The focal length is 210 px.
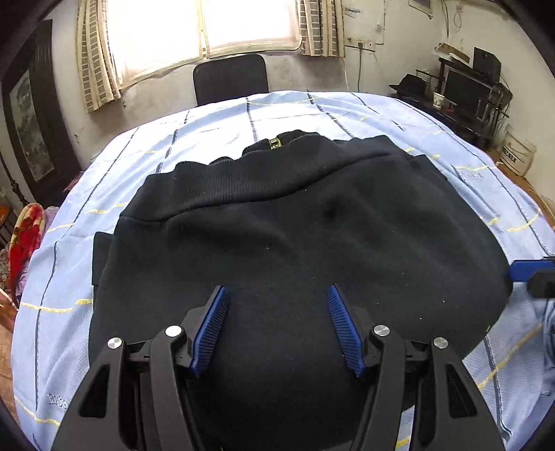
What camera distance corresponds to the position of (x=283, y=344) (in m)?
0.09

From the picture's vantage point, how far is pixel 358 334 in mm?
71

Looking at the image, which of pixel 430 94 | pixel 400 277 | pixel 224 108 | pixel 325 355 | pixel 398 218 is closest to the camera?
pixel 325 355

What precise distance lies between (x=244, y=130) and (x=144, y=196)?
267 mm

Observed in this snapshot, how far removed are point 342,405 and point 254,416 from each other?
3.9 cm

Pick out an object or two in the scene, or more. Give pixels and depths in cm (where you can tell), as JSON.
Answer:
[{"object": "black chair", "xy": [231, 78], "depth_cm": 96.1}, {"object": "black garment", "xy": [295, 226], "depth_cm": 13.5}, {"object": "light blue sheet", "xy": [215, 132], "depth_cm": 36.0}, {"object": "monitor", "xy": [465, 90]}]

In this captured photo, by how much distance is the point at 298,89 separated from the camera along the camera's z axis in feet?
3.68

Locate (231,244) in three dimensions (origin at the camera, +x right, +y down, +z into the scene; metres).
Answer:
(-0.029, 0.005, 0.130)

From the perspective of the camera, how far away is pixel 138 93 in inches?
34.80

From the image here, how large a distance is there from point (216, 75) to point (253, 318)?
4.311ft

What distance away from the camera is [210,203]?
0.14 meters

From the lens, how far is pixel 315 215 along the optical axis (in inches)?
5.37

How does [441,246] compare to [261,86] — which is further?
[261,86]

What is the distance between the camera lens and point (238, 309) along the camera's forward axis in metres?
0.11

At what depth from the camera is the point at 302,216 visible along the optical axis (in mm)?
137

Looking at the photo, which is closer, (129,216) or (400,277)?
(400,277)

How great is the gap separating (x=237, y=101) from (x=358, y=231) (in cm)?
51.0

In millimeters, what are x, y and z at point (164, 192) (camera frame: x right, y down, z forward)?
(-89, -35, 149)
